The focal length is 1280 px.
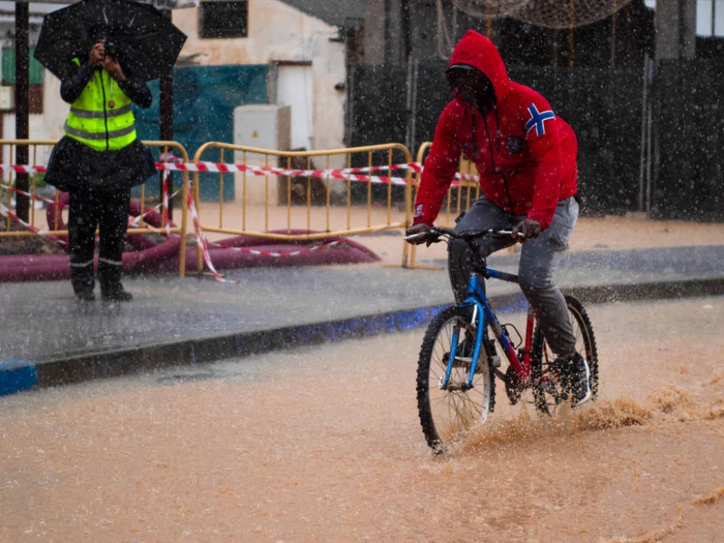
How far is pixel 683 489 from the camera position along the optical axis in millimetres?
4926

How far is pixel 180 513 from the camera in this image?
15.3 ft

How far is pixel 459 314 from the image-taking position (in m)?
5.56

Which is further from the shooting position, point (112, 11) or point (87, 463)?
point (112, 11)

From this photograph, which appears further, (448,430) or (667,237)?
(667,237)

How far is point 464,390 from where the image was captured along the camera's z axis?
18.3ft

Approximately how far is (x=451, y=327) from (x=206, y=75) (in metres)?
23.2

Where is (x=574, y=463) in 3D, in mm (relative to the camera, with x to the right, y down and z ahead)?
(894, 805, 5352)

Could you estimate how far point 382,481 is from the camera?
5.09 metres

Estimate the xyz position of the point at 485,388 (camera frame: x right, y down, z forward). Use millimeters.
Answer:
(556, 528, 5754)

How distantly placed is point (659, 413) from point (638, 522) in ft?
6.20

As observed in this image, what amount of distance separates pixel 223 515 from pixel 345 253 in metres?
9.21

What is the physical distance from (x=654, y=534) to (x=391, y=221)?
718 inches

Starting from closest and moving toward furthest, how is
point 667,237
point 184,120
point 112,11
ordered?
point 112,11, point 667,237, point 184,120

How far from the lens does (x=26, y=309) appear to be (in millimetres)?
9473

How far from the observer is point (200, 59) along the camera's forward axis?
28010 mm

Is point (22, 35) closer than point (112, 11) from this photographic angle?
No

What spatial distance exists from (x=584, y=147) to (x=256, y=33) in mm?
8144

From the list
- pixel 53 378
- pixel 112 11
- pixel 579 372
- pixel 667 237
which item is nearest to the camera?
pixel 579 372

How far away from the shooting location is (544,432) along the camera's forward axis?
5912 mm

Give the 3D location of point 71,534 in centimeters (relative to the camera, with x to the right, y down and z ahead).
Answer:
(-100, 90, 441)

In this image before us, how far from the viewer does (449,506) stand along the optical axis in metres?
4.70

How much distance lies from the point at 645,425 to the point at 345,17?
67.4ft
